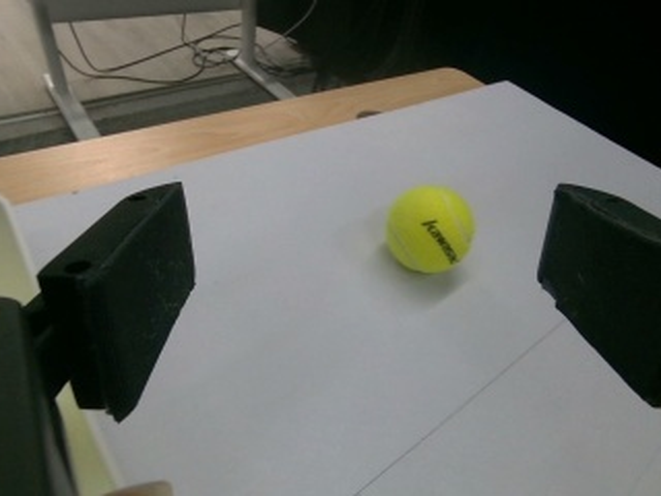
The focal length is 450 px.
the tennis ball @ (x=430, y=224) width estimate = 6 centimeters
